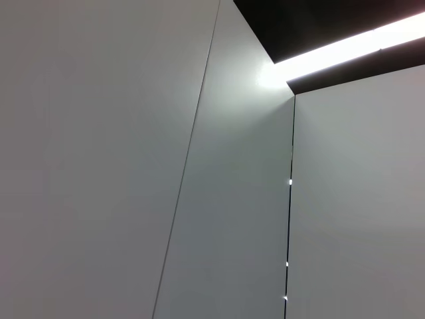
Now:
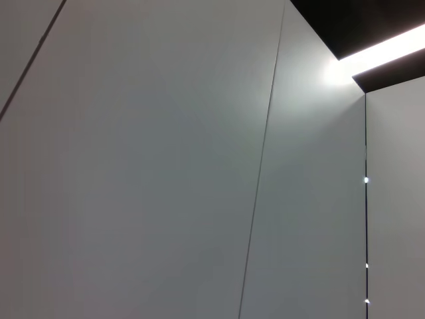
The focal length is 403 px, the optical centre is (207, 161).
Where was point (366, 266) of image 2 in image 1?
[286, 264]
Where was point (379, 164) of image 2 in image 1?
[304, 165]
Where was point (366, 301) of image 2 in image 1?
[285, 298]
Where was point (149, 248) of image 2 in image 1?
[52, 245]
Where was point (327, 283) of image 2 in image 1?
[247, 281]
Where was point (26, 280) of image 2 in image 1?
out of view
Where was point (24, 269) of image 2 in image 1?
out of view
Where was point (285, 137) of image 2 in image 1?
[214, 133]
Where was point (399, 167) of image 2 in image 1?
[322, 169]
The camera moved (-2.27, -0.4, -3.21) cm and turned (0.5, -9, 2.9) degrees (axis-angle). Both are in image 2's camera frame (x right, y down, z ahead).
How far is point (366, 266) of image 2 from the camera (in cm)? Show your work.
Match in image 1: (286, 264)
Lens distortion: small
Without the rotation = (286, 264) rotated by (-0.5, 9, -2.9) degrees = (360, 267)
Shift in x = 360 - 366 = -6 px, too small to triangulate
Estimated depth ~ 100.0 cm
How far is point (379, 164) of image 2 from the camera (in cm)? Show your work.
Match in image 1: (304, 165)
Lens distortion: small
Without the rotation = (304, 165) rotated by (-0.5, 9, -2.9) degrees = (374, 162)
Shift in x = 374 - 379 = -5 px, too small to triangulate
Estimated depth ~ 112.7 cm
